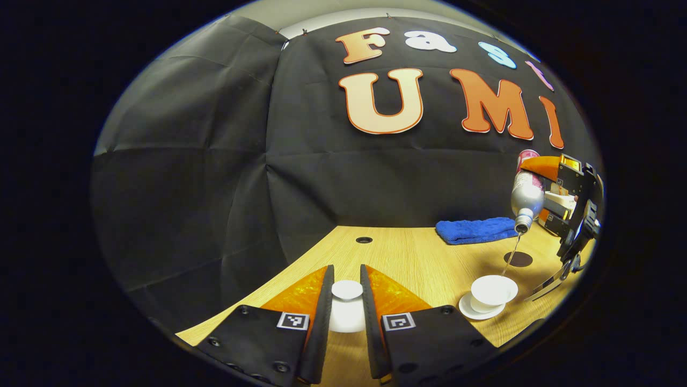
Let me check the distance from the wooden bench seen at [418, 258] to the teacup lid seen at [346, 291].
15 inches
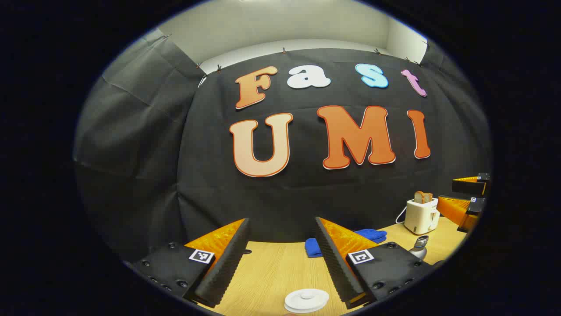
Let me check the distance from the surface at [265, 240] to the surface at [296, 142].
23 inches
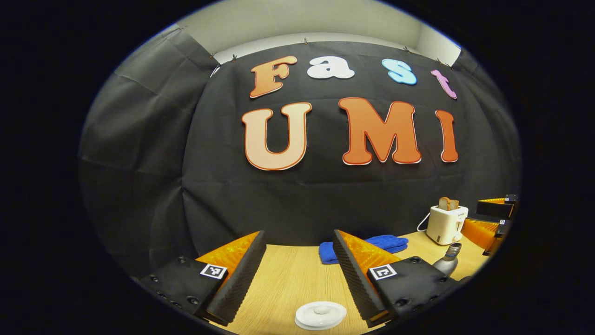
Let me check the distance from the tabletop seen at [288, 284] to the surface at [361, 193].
18 inches
